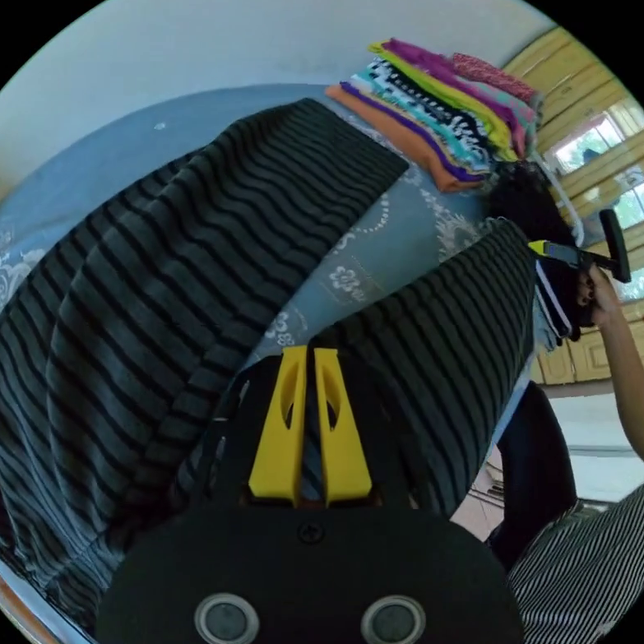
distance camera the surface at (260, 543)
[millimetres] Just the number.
37
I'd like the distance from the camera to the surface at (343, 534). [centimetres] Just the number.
4.0
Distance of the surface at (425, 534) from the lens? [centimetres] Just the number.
3.9
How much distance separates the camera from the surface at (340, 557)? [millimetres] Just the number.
35
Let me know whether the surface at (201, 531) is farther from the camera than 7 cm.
nope
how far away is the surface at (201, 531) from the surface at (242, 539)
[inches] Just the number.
0.4
